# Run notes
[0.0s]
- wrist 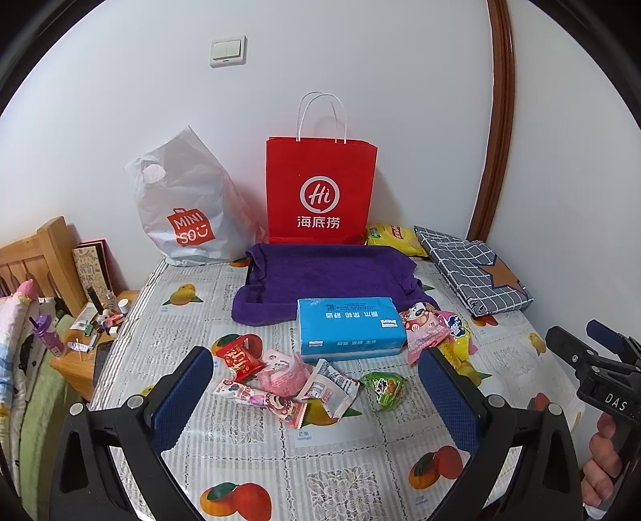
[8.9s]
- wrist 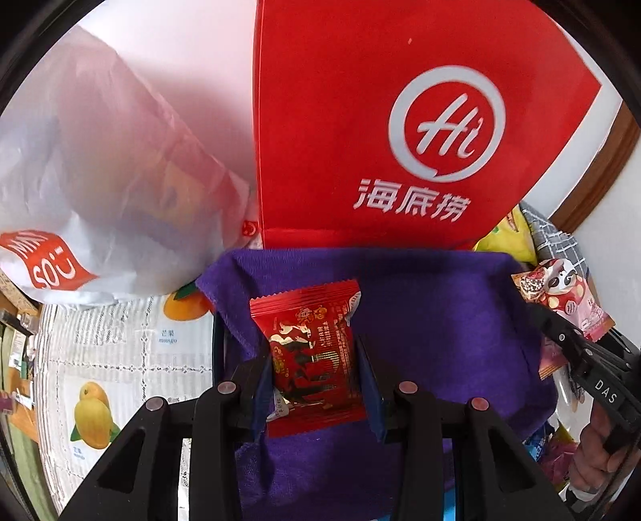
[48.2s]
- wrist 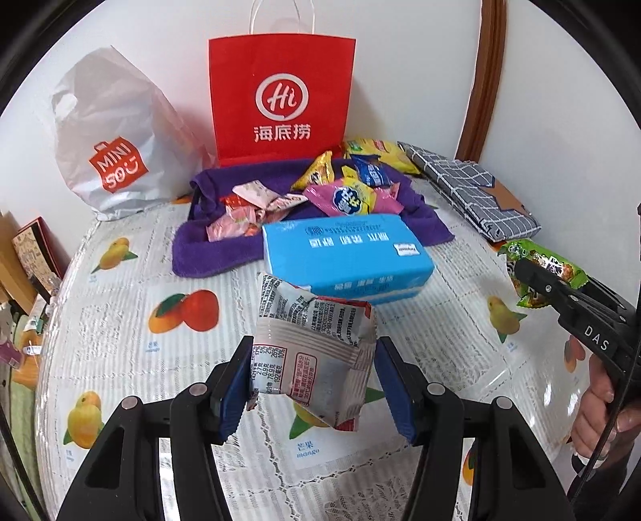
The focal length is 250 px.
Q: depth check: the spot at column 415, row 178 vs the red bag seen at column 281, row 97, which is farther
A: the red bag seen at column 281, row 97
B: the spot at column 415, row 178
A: B
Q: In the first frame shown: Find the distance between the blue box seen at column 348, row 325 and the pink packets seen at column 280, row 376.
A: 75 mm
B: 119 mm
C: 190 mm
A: B
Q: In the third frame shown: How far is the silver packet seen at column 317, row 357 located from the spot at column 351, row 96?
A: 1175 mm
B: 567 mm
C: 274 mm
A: B
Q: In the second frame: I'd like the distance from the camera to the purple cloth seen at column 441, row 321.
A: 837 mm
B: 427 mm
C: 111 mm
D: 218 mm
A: D
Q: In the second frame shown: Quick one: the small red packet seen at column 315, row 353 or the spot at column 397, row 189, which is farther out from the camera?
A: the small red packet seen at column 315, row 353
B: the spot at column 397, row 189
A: B
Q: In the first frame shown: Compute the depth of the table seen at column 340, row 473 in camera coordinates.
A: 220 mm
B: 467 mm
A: A
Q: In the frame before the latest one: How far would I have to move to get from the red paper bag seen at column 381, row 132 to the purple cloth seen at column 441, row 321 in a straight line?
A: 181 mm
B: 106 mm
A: A
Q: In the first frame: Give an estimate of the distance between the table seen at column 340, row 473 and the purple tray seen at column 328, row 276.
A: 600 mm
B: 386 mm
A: B
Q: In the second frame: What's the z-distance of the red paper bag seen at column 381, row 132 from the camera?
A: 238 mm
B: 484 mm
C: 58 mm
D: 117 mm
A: D
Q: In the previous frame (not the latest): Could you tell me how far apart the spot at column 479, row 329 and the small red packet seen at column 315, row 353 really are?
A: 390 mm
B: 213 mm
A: B
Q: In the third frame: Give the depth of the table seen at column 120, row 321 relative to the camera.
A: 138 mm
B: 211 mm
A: B
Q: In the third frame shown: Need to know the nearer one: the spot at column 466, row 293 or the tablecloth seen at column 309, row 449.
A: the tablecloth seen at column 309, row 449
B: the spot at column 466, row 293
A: A
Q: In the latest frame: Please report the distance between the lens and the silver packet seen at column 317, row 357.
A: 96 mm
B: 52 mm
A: A
